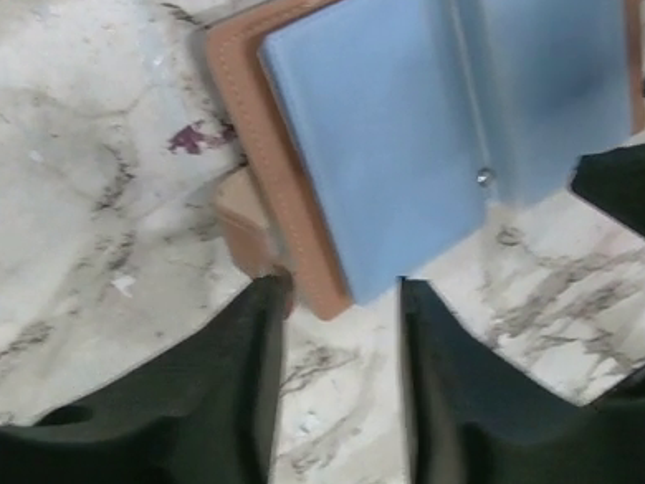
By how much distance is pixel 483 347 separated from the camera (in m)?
0.099

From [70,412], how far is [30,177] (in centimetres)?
11.4

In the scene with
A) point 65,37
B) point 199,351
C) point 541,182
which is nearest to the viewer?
point 199,351

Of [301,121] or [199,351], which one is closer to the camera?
[199,351]

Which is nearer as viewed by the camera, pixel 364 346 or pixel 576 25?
pixel 576 25

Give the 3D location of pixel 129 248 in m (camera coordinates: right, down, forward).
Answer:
(-0.055, 0.002, 0.193)

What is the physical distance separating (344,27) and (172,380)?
124mm

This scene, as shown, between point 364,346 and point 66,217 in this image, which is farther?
point 364,346

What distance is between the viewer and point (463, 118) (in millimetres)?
210

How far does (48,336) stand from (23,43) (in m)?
0.082

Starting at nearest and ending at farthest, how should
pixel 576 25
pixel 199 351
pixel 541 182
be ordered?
1. pixel 199 351
2. pixel 576 25
3. pixel 541 182

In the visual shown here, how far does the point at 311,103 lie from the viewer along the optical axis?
0.183 m

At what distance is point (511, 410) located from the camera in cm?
7.3

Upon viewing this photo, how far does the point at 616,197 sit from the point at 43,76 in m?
0.157

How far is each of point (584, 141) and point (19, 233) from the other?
0.191 metres

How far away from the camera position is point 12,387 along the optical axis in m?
0.195

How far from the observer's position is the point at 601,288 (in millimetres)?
299

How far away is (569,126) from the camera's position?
22.8 cm

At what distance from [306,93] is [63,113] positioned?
0.209ft

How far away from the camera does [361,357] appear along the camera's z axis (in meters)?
0.249

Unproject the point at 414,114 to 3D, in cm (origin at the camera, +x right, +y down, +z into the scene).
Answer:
(2.9, -4.0, 20.1)

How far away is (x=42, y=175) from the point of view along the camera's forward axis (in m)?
0.174

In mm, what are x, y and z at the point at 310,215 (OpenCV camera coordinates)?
(-4, -8, 202)
